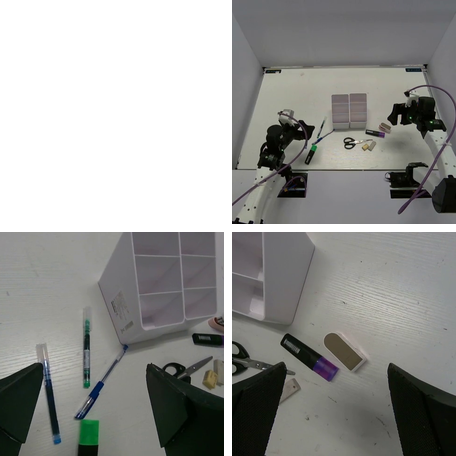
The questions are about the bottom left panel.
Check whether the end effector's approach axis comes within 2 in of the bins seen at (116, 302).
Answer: No.
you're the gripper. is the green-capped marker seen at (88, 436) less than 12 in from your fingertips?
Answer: Yes.
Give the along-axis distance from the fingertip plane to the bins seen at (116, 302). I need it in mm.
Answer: 180 mm.
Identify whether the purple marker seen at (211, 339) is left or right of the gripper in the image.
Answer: Right for the purple marker seen at (211, 339).
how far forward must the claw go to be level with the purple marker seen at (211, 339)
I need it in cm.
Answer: The purple marker seen at (211, 339) is 19 cm ahead.
